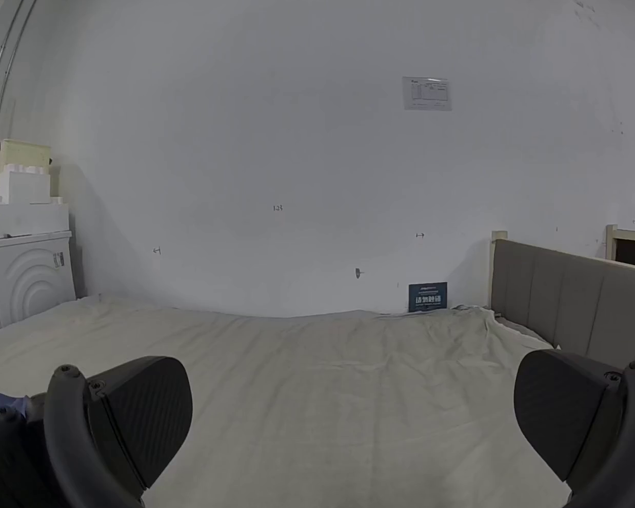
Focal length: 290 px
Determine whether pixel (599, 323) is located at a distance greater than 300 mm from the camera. yes
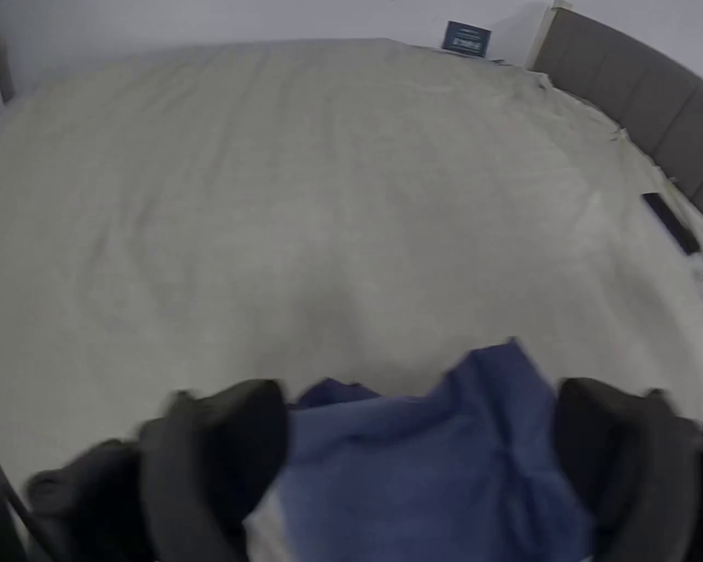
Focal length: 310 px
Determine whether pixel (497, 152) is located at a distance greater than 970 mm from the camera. no
